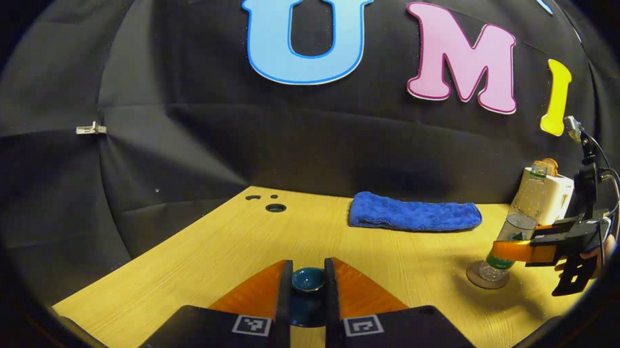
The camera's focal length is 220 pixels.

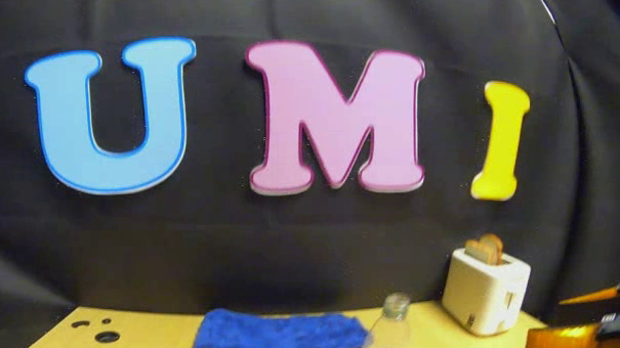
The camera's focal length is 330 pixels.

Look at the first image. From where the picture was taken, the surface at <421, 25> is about 14 inches away.
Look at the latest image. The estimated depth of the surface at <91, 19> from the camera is 19 inches.
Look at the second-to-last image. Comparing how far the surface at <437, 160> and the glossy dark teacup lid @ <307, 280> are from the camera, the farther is the surface at <437, 160>.
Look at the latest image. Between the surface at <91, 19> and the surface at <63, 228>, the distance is 20 inches.
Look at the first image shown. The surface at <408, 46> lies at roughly 15 inches from the camera.
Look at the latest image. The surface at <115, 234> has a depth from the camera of 21 inches.
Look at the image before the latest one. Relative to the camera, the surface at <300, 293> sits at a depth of 4 inches.
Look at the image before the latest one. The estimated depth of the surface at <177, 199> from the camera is 26 inches.
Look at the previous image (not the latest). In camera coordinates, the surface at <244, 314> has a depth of 3 inches.
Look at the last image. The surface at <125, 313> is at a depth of 25 inches.
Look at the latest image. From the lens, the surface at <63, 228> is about 20 inches away.
